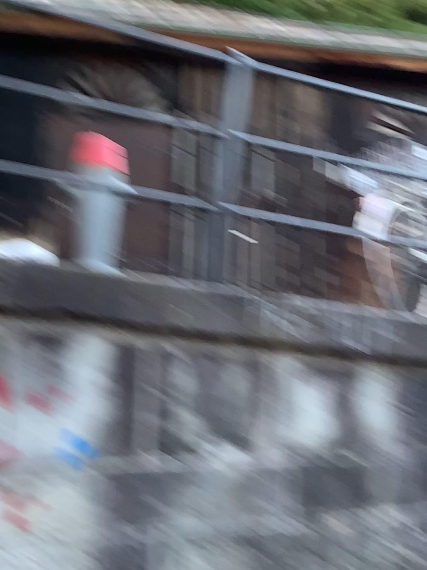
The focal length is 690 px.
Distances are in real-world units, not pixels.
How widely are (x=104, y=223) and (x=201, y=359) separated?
1167mm

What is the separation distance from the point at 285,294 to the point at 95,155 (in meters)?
1.31

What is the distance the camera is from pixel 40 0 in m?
2.40

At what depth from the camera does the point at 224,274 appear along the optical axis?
2694 millimetres

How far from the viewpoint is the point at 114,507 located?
2297mm

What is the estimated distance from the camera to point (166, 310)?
2.36 m

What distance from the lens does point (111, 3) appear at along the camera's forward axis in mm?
2528

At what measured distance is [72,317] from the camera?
2.26 m

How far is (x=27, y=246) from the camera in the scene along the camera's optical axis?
7.43ft

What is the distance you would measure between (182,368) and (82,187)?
1.20 meters

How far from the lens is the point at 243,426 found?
2.52 meters

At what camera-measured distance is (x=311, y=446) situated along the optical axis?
263 centimetres

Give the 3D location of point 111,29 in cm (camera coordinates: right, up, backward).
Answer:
(-39, 98, -256)

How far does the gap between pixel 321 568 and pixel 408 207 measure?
1884 mm

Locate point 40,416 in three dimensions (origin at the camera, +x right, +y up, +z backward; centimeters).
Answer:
(-55, -42, -221)

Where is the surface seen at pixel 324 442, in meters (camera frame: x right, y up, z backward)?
(0.41, -0.59, -2.66)

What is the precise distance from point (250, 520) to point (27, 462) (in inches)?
32.6
